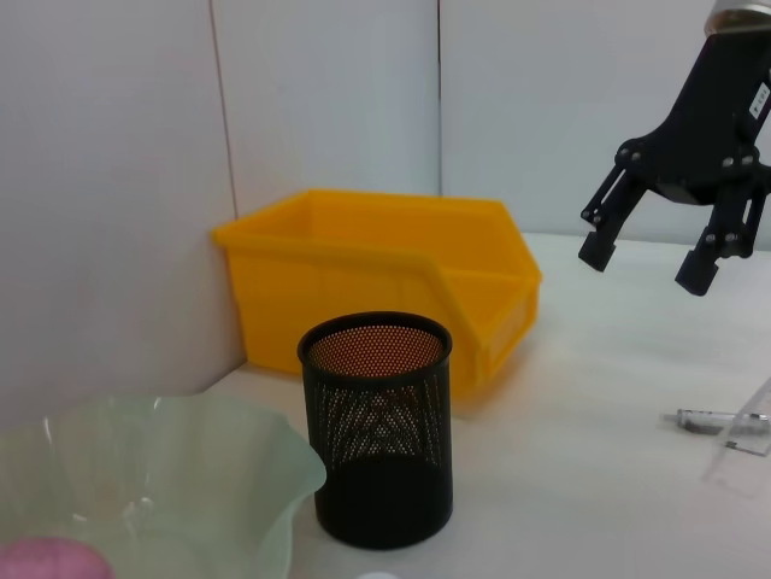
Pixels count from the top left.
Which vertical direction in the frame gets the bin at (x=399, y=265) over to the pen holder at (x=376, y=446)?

down

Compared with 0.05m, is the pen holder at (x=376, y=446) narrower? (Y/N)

N

